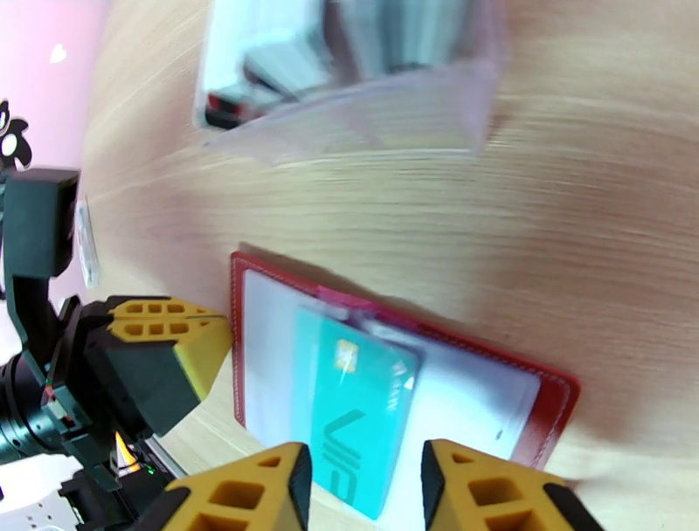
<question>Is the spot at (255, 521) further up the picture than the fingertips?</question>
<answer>No.</answer>
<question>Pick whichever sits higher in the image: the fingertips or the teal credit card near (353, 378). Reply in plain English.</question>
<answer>In the image, the teal credit card near (353, 378) appears higher than the fingertips.</answer>
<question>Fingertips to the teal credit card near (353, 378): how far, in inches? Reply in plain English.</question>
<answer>The teal credit card near (353, 378) sits 1.8 inches from the gripper's fingertips.</answer>
